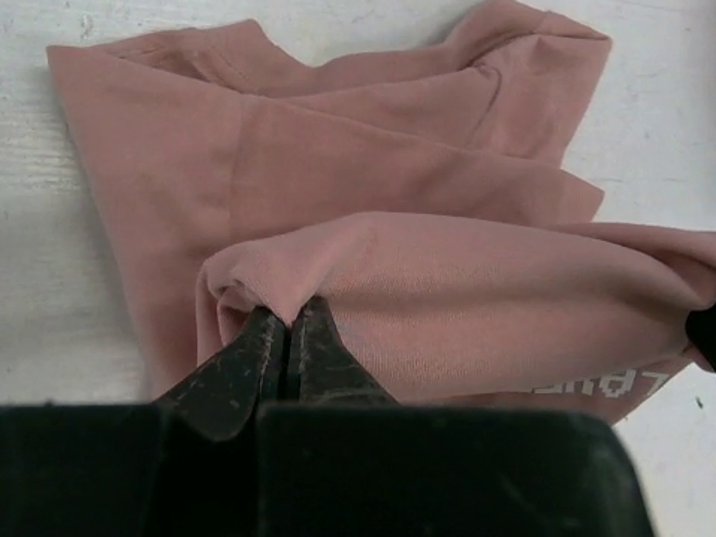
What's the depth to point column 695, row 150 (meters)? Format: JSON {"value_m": 0.352}
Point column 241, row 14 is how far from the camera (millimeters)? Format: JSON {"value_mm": 227}
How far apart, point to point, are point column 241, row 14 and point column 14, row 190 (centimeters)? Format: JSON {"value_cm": 10.9}
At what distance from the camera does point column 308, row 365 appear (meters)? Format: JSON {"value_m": 0.096}
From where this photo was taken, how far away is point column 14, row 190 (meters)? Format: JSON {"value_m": 0.197}
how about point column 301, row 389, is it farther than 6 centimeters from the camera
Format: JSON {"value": true}
